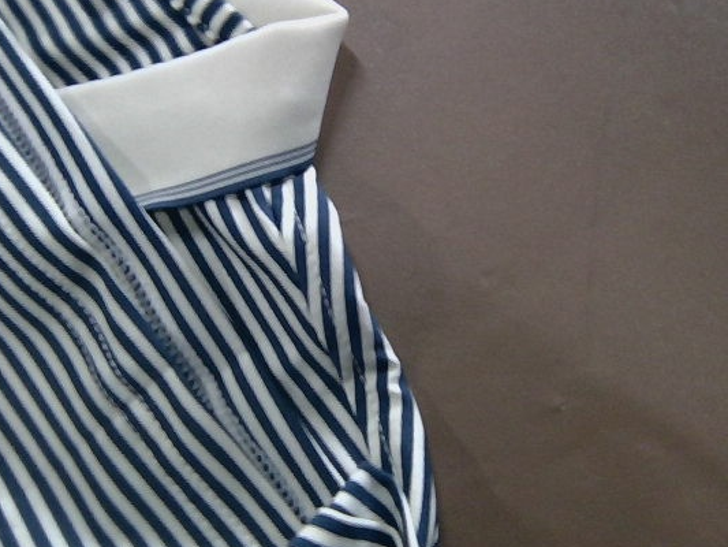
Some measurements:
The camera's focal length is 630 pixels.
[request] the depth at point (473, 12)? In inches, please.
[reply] 6.9 in
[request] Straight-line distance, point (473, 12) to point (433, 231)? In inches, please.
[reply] 2.5 in
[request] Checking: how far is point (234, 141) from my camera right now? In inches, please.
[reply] 6.5 in
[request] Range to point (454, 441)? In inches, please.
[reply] 6.4 in
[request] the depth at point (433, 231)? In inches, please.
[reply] 6.7 in
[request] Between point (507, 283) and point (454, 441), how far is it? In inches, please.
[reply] 1.7 in
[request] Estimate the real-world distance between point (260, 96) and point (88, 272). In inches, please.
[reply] 2.6 in
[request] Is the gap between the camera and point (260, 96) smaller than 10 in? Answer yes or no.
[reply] Yes
